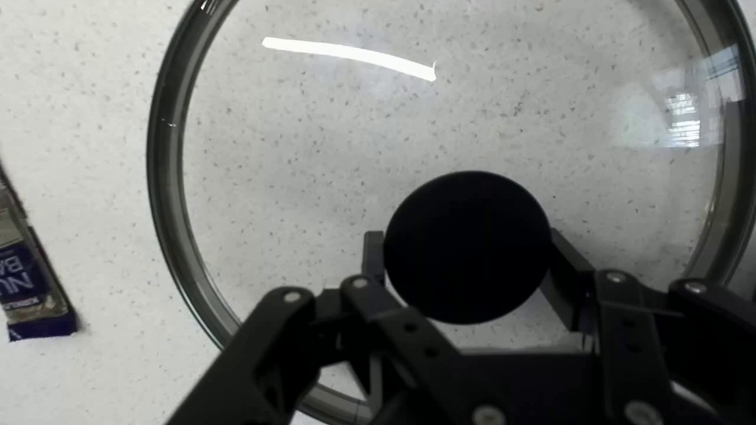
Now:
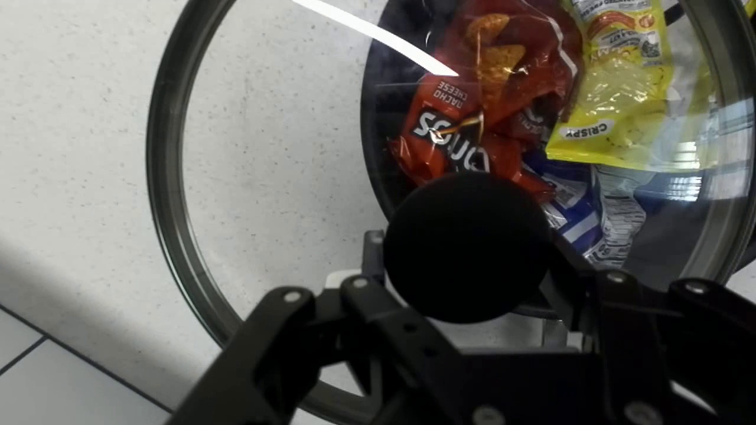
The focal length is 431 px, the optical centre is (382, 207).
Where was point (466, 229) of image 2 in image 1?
moved
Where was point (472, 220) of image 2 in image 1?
moved
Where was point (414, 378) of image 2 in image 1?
on the gripper
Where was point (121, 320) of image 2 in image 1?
out of view
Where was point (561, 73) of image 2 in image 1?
out of view
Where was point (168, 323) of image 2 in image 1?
out of view
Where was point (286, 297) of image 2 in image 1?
on the gripper
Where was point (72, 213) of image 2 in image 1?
out of view
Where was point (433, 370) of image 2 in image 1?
on the gripper
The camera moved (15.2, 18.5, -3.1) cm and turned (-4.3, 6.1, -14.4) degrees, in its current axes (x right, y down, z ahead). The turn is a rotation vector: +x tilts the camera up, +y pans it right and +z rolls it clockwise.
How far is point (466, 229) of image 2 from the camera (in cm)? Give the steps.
In image 1: it moved, so can't triangulate
Estimated depth ≈ 14.8 cm
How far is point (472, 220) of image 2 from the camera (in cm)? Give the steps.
In image 1: it moved, so can't triangulate
Estimated depth ≈ 14.7 cm
